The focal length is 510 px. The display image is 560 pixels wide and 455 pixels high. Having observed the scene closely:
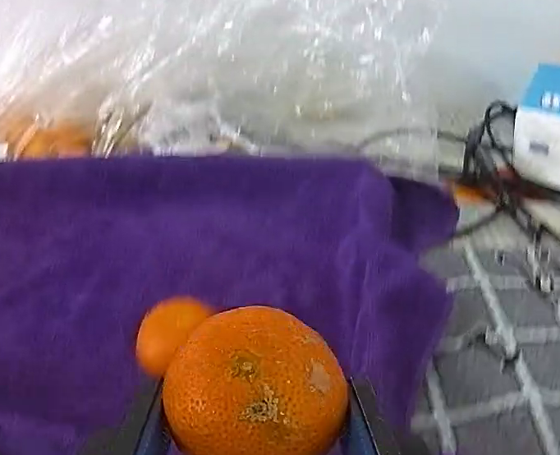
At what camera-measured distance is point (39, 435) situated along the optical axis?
166mm

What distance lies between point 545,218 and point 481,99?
0.632 ft

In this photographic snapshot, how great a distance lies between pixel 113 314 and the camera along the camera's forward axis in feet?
0.848

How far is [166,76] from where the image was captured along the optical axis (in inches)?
14.71

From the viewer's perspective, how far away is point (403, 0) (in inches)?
13.62

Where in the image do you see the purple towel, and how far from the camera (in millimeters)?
(98, 245), 307 millimeters

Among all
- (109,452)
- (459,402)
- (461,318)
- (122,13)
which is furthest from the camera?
(122,13)

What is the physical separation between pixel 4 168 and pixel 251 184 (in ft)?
0.631

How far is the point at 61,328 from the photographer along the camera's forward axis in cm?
25.1

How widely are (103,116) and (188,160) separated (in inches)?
4.83

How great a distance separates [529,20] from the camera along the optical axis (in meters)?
0.423

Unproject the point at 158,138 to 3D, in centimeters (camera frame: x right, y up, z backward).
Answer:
(-8.6, 6.4, -35.1)

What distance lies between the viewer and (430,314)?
21.5 centimetres

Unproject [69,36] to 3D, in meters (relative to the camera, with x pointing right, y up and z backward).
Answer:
(-0.177, 0.166, -0.385)

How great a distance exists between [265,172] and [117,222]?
10.3 cm

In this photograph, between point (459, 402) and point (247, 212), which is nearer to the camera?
point (459, 402)

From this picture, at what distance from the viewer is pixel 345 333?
23.8cm

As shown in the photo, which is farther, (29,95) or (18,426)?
(29,95)
